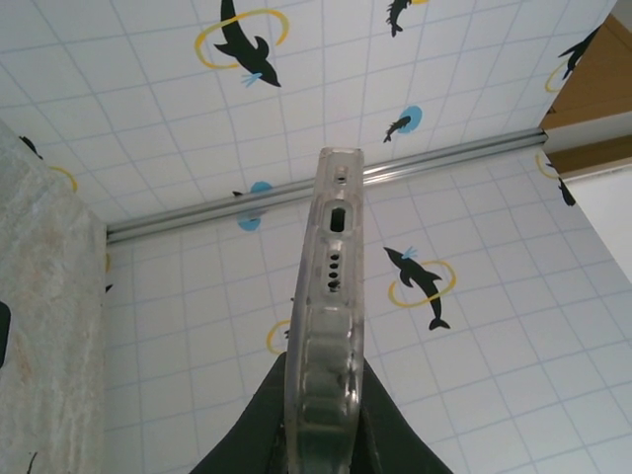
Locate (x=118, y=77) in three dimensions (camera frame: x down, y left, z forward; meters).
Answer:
(-0.217, 0.265, 0.516)

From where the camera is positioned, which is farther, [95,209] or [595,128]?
[595,128]

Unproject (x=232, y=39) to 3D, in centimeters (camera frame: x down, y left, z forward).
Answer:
(-26.6, 11.0, 51.4)

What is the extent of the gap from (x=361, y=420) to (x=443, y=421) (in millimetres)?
649

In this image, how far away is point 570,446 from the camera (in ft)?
1.970

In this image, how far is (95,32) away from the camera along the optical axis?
18.10 inches

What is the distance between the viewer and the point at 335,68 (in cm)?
59.4

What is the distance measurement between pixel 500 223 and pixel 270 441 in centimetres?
82.8

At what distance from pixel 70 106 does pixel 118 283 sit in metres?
0.349

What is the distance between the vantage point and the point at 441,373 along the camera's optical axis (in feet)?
2.153

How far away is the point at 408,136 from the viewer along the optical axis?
2.552ft

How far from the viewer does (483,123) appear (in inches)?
31.77

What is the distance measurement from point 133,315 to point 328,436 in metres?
0.741

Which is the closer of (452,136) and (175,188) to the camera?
(175,188)

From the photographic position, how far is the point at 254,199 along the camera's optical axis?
798 mm

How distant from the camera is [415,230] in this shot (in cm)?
78.5

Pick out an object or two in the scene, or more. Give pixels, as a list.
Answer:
- clear phone case (329, 286)

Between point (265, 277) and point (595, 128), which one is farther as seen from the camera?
point (595, 128)
